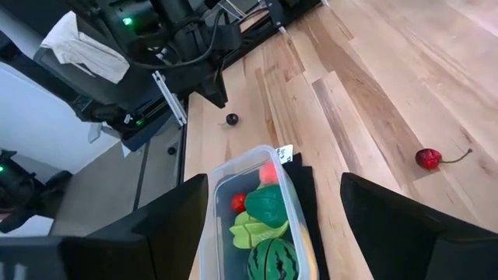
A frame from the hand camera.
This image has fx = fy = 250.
distance from fingertips to the red cherry seen at 237,197, in cm?
25.7
